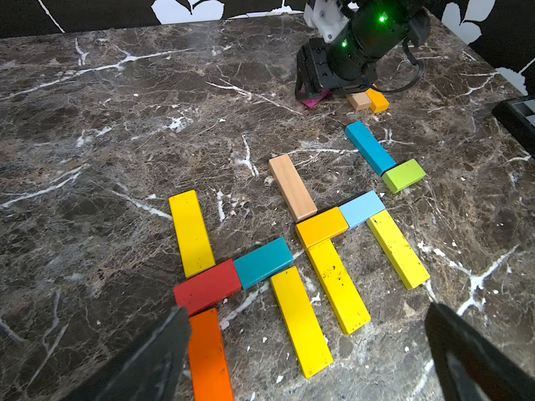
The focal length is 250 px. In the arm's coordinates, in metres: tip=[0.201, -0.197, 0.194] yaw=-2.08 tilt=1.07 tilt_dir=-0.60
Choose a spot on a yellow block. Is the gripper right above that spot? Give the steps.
Yellow block: pixel (311, 347)
Going straight down, the gripper lands at: (273, 338)
Offset right in the picture: about 0.035 m
Offset up in the picture: about -0.008 m
Picture right, in the arm's axes = (cos(yaw), sin(yaw)) = (cos(-2.08), sin(-2.08)) = (-0.487, -0.873)
Picture up, in the arm's axes = (-sin(yaw), cos(yaw)) = (0.873, -0.487)
Move = offset right * picture right + offset up * picture up = 0.035 * (-0.487, -0.873) + (-0.008) * (0.873, -0.487) = (-0.024, -0.027) m
Goal = tip + move = (0.201, -0.197) + (-0.024, -0.027) = (0.177, -0.224) m
Length of the move = sqrt((-0.024)^2 + (-0.027)^2) = 0.036 m
Lined up (within 0.02 m)? 0.036 >= 0.02, so no
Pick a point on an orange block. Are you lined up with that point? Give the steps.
Orange block: pixel (206, 350)
Going straight down, the gripper lands at: (273, 338)
Offset right in the picture: about -0.060 m
Offset up in the picture: about -0.009 m
Picture right, in the arm's axes = (cos(yaw), sin(yaw)) = (cos(-2.08), sin(-2.08)) = (-0.487, -0.873)
Picture up, in the arm's axes = (-sin(yaw), cos(yaw)) = (0.873, -0.487)
Move = offset right * picture right + offset up * picture up = -0.060 * (-0.487, -0.873) + (-0.009) * (0.873, -0.487) = (0.021, 0.057) m
Goal = tip + move = (0.201, -0.197) + (0.021, 0.057) = (0.222, -0.140) m
Length of the move = sqrt(0.021^2 + 0.057^2) = 0.061 m
Lined up (within 0.02 m)? 0.061 >= 0.02, so no
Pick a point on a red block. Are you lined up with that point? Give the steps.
Red block: pixel (214, 285)
Going straight down, the gripper lands at: (273, 338)
Offset right in the picture: about -0.063 m
Offset up in the picture: about 0.041 m
Picture right, in the arm's axes = (cos(yaw), sin(yaw)) = (cos(-2.08), sin(-2.08)) = (-0.487, -0.873)
Picture up, in the arm's axes = (-sin(yaw), cos(yaw)) = (0.873, -0.487)
Move = offset right * picture right + offset up * picture up = -0.063 * (-0.487, -0.873) + 0.041 * (0.873, -0.487) = (0.066, 0.035) m
Goal = tip + move = (0.201, -0.197) + (0.066, 0.035) = (0.267, -0.162) m
Length of the move = sqrt(0.066^2 + 0.035^2) = 0.075 m
Lined up (within 0.02 m)? 0.075 >= 0.02, so no
